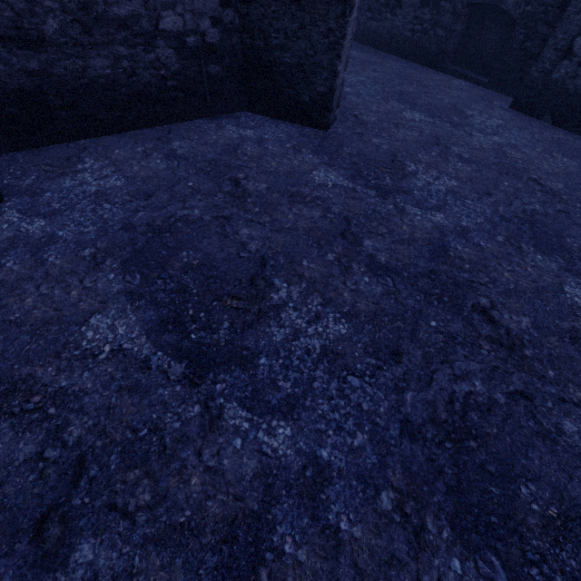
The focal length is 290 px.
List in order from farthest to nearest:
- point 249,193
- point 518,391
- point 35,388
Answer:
point 249,193 > point 518,391 > point 35,388

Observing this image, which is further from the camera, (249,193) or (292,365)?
(249,193)

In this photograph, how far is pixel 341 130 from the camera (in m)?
5.25

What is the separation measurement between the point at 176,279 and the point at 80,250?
1.07m

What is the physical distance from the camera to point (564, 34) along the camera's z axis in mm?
5645

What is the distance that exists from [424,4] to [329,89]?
20.5 feet

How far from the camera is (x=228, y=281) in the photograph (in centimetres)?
283

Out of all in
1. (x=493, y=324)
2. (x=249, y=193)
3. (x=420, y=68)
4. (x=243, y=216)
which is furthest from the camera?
(x=420, y=68)

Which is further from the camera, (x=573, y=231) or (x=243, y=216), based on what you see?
(x=573, y=231)

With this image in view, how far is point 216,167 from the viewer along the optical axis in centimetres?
412

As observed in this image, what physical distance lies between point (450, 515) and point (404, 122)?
626 cm

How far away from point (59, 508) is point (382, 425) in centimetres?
207

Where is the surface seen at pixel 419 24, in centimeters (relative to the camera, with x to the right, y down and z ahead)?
(362, -743, 813)

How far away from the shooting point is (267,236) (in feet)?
10.8

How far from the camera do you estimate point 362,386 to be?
2279 millimetres

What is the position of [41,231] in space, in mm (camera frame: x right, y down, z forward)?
(-2619, -625, 3053)

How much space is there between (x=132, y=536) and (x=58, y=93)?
502 centimetres

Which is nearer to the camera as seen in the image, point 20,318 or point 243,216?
point 20,318

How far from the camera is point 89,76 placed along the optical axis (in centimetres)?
388

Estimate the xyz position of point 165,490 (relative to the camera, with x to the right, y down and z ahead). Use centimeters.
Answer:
(-76, 122, 177)

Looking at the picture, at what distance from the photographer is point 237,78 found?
196 inches

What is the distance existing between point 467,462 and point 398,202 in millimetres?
3067

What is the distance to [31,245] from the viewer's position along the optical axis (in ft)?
9.56
